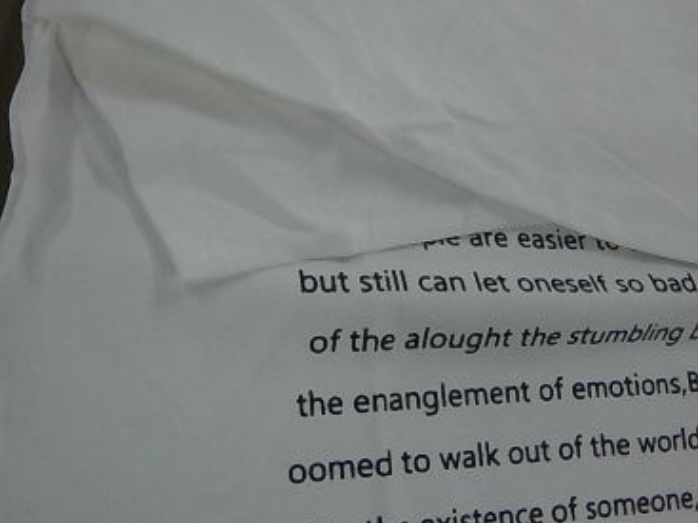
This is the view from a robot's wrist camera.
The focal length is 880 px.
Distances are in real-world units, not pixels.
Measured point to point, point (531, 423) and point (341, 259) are 9.9 cm apart.
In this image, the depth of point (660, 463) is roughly 37.3 cm.
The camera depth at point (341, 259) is 33.1 cm.
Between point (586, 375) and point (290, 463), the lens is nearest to point (290, 463).
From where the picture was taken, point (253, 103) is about 32.7 cm away.
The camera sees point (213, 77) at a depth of 32.3 cm.
